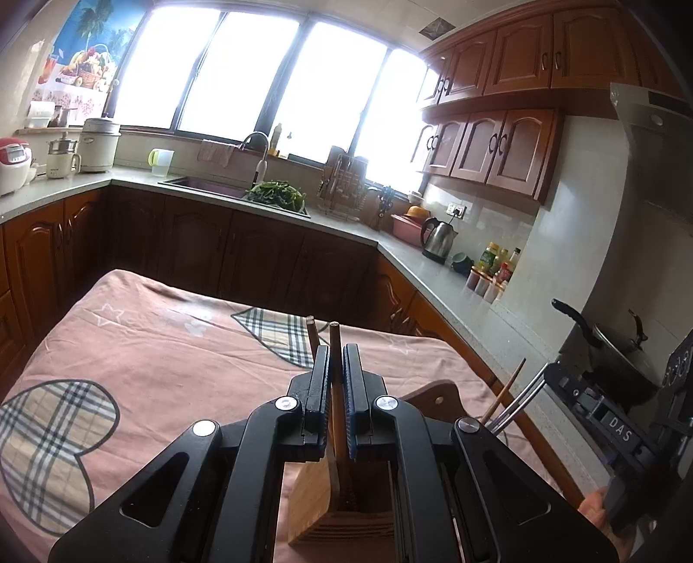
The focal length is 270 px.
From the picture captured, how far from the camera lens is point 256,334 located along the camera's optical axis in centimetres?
43.7

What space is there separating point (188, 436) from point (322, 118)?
2.038 metres

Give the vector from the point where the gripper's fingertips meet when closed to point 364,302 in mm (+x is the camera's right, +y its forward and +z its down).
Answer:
(150, 1181, 55)

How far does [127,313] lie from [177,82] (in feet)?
6.551

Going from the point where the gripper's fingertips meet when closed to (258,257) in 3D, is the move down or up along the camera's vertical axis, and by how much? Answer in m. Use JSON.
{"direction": "up", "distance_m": 0.166}

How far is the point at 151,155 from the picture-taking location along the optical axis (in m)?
1.141

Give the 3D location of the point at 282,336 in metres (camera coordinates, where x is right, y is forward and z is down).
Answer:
(-0.090, 0.460, 0.092)

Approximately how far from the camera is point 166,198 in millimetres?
1026

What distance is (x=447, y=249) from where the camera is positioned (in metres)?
1.405

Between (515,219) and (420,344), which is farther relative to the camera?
(515,219)

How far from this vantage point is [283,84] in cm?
149.5

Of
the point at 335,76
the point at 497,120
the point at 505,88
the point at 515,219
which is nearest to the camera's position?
the point at 505,88

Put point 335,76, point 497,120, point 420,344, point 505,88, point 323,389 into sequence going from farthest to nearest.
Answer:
point 335,76 > point 497,120 > point 505,88 > point 420,344 > point 323,389

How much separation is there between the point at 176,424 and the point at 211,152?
5.502ft

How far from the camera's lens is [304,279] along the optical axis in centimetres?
133.8

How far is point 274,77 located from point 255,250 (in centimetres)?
134.1

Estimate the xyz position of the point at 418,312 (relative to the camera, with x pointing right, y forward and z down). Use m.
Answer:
(0.292, 0.890, 0.096)

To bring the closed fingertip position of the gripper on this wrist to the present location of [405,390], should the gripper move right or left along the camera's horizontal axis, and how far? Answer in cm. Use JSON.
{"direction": "right", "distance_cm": 12.5}

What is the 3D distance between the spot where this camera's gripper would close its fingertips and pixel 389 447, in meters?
0.067

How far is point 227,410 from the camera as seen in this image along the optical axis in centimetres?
27.9

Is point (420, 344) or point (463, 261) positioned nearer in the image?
point (420, 344)

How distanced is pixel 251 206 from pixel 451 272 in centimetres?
103.1

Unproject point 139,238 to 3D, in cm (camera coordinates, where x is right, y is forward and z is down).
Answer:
(-97.1, 107.0, -23.0)

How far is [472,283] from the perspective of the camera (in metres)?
1.091

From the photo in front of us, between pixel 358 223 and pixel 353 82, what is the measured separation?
3.715 feet

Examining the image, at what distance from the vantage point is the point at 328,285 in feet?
4.491
